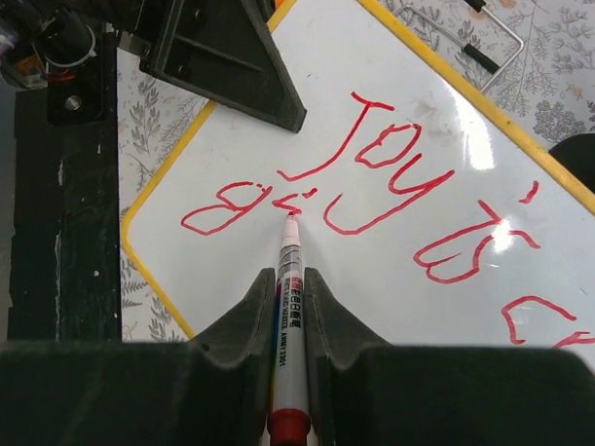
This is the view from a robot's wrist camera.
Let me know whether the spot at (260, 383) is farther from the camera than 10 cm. nope
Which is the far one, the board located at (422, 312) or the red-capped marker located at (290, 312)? the board
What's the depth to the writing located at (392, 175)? 18.2 cm
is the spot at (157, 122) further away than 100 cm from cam nope
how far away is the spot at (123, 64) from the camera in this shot 48.0 cm
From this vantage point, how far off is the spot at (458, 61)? 46.9 cm
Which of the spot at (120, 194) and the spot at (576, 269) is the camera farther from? the spot at (120, 194)
